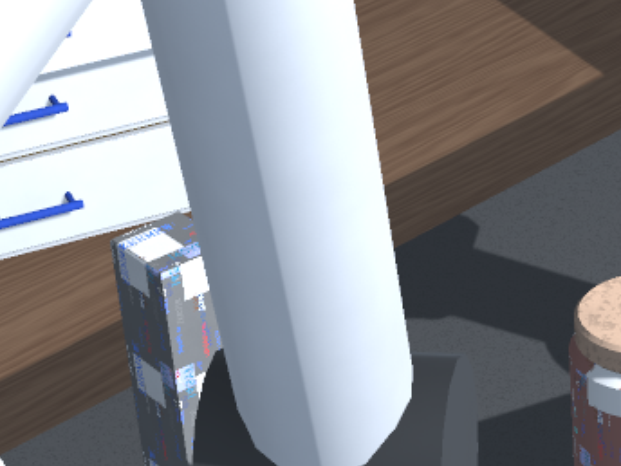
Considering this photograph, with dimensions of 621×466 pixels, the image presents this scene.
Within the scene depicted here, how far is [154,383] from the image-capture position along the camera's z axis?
1.169 m

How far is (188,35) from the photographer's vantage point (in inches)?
33.63

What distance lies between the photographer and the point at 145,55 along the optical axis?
287.3 centimetres

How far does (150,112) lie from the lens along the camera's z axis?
9.542 ft

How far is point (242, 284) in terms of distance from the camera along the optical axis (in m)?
0.937
